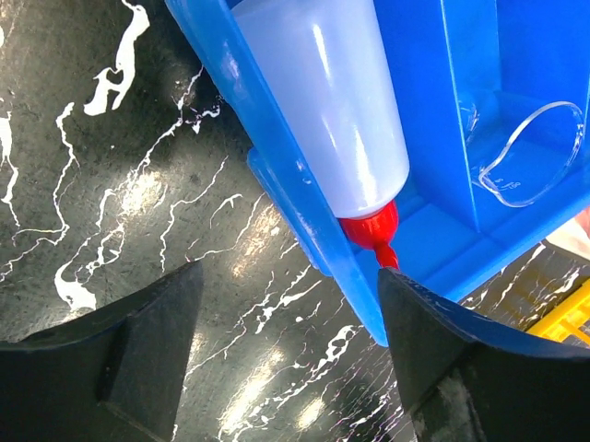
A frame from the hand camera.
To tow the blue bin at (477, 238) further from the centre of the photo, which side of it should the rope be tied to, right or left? Right
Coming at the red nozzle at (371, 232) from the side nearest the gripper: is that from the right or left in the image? Left
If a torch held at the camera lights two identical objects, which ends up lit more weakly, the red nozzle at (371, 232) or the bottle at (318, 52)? The red nozzle
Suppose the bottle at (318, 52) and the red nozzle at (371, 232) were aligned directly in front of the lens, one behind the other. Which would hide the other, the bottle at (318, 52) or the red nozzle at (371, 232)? The bottle
